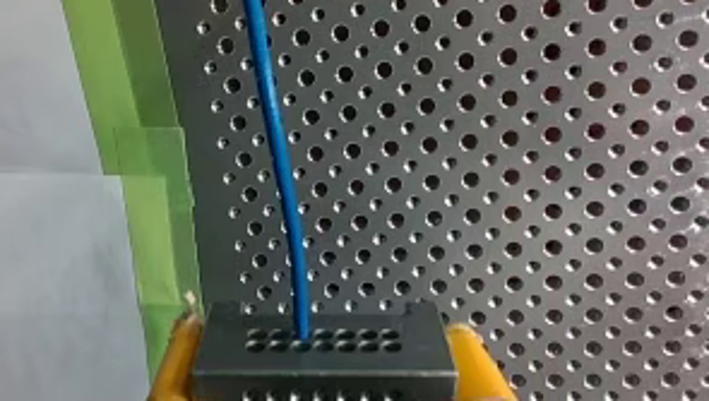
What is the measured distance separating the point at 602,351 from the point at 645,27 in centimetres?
17.1

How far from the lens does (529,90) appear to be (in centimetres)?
36.5

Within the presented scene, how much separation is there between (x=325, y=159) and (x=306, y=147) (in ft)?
0.040

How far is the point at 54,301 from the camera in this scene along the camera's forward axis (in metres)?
0.445

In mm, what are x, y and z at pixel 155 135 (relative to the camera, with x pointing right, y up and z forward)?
(-110, 36, 396)

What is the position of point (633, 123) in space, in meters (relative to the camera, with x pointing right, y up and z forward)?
(0.136, 0.037, 0.368)

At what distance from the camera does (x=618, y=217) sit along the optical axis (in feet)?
1.243

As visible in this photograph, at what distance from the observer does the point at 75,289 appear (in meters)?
0.439

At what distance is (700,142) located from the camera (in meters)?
0.366

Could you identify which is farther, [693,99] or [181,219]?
[181,219]

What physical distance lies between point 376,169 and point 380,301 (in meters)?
0.077

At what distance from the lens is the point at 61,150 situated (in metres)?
0.407

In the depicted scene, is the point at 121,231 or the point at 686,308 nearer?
the point at 686,308

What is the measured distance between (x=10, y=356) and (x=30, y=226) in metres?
0.103

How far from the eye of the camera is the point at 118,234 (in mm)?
419

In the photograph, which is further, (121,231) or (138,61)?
(121,231)

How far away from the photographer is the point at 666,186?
372mm

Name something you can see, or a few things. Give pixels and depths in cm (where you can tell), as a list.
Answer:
- blue cable (275, 140)
- black connector (325, 356)
- perforated table (582, 176): 37.5 cm
